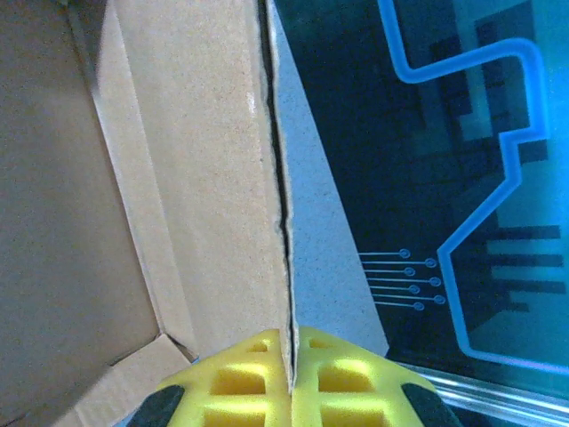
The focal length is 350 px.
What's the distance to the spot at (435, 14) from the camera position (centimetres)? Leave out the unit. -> 40.0
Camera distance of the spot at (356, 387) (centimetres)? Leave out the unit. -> 7.3
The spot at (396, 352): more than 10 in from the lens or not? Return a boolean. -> true
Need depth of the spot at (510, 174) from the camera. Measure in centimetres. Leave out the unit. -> 43.5
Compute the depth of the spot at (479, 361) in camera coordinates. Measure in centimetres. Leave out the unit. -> 59.7
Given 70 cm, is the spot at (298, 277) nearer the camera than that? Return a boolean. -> true
